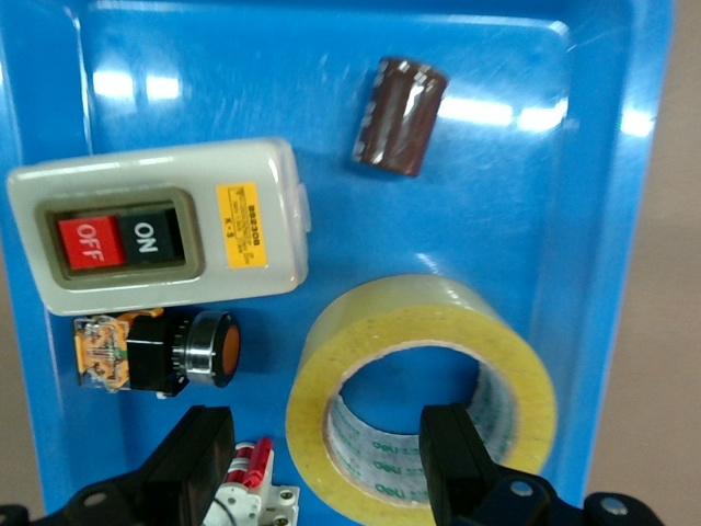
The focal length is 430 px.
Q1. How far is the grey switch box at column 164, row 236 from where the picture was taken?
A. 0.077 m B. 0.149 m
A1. B

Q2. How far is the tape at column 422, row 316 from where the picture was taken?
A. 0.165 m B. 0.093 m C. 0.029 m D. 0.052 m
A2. A

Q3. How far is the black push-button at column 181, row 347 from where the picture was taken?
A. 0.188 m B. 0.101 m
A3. A

